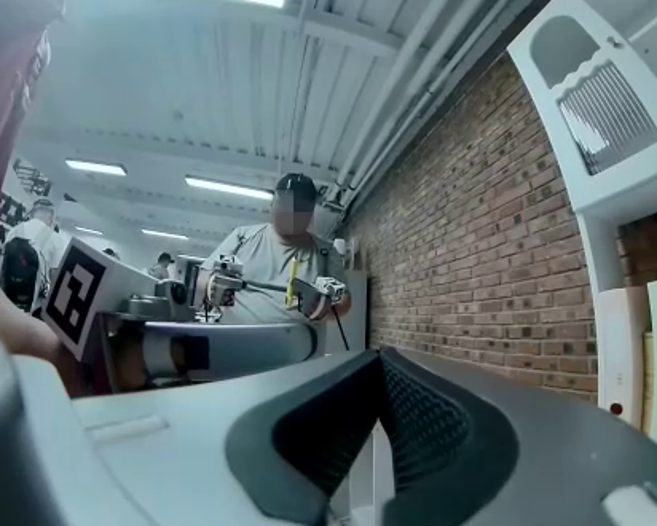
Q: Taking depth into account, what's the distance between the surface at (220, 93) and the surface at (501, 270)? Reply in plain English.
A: A straight line from the surface at (220, 93) to the surface at (501, 270) would be 269.8 centimeters long.
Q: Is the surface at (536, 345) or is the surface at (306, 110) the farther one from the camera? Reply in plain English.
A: Of the two, the surface at (536, 345) and the surface at (306, 110), the farther is the surface at (306, 110).
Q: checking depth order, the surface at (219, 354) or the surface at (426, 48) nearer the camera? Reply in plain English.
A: Of the surface at (219, 354) and the surface at (426, 48), the camera is closer to the surface at (219, 354).
